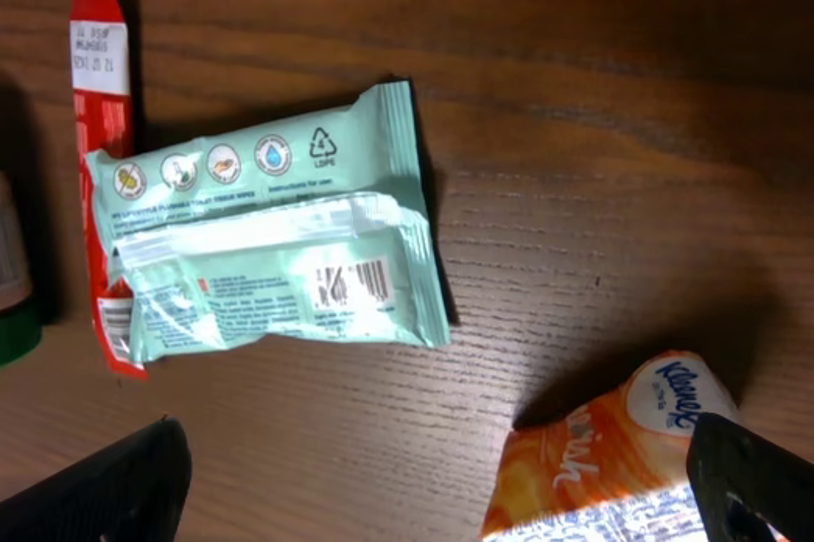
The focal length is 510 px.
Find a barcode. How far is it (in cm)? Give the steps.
Pixel: (352, 285)
Edges: (318, 286), (389, 281)
Size in the image = √((389 - 318)² + (286 - 281)²) = 71 px
True size ≈ 2.5 cm
Distance from the camera = focal length × true size / size in the image = 510 × 2.5 / 71 = 18.0 cm
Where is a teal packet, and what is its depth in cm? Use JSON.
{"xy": [315, 270], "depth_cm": 16.9}
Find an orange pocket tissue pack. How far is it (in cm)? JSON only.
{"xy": [592, 500], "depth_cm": 12.4}
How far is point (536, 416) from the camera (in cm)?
17.8
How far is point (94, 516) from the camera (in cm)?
7.1
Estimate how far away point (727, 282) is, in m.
0.147
